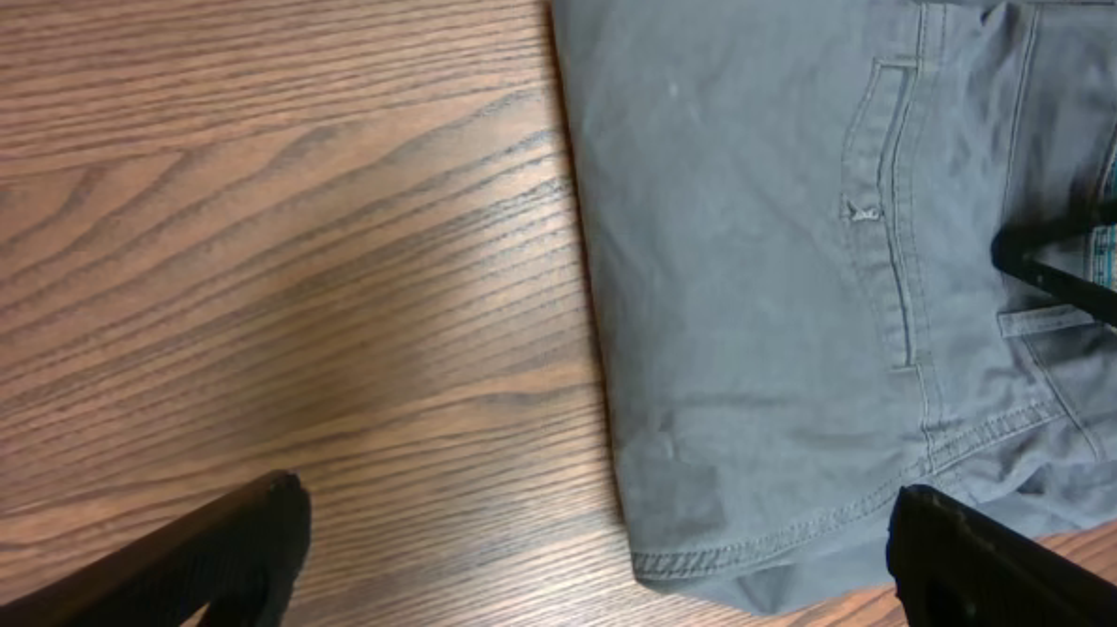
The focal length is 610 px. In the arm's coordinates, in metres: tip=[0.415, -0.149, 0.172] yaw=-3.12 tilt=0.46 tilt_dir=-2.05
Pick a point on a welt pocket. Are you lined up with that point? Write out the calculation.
Welt pocket: at (883, 113)
Spot straight below the gripper: (507, 343)
Gap right in the picture ≈ 0.171 m
Gap up in the picture ≈ 0.107 m
Picture right, in the arm's axes = (cos(yaw), sin(yaw)) = (cos(-3.12), sin(-3.12)) = (-1.000, -0.022)
Picture up, in the arm's axes = (-sin(yaw), cos(yaw)) = (0.022, -1.000)
Move = gap right · picture right + gap up · picture up = 0.171 · (-1.000, -0.022) + 0.107 · (0.022, -1.000) = (-0.169, -0.111) m
Goal = tip + move = (0.415, -0.149) + (-0.169, -0.111) = (0.246, -0.260) m
Distance to move = √((-0.169)² + (-0.111)²) = 0.202 m
Lined up (within 0.02 m)? 0.202 ≥ 0.02, so no
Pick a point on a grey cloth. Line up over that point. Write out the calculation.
Grey cloth: at (845, 111)
Spot straight below the gripper: (507, 343)
Gap right in the picture ≈ 0.151 m
Gap up in the picture ≈ 0.107 m
Picture right, in the arm's axes = (cos(yaw), sin(yaw)) = (cos(-3.12), sin(-3.12)) = (-1.000, -0.022)
Picture up, in the arm's axes = (-sin(yaw), cos(yaw)) = (0.022, -1.000)
Move = gap right · picture right + gap up · picture up = 0.151 · (-1.000, -0.022) + 0.107 · (0.022, -1.000) = (-0.149, -0.110) m
Goal = tip + move = (0.415, -0.149) + (-0.149, -0.110) = (0.266, -0.259) m
Distance to move = √((-0.149)² + (-0.110)²) = 0.185 m
Lined up before moving (within 0.02 m)? 0.185 ≥ 0.02, so no
